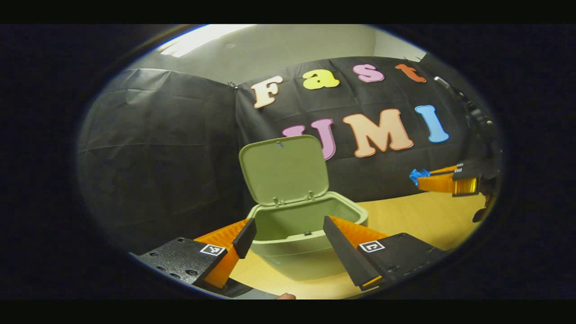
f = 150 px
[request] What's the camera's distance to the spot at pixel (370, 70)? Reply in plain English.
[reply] The spot at pixel (370, 70) sits 617 millimetres from the camera.
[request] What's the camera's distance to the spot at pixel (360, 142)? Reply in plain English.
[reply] The spot at pixel (360, 142) sits 696 millimetres from the camera.
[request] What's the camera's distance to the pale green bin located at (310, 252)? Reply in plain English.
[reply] The pale green bin located at (310, 252) sits 190 millimetres from the camera.
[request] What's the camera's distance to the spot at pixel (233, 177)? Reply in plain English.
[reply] The spot at pixel (233, 177) sits 903 millimetres from the camera.
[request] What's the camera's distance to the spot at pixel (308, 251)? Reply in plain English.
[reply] The spot at pixel (308, 251) sits 190 millimetres from the camera.
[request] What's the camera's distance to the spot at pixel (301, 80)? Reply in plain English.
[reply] The spot at pixel (301, 80) sits 815 millimetres from the camera.
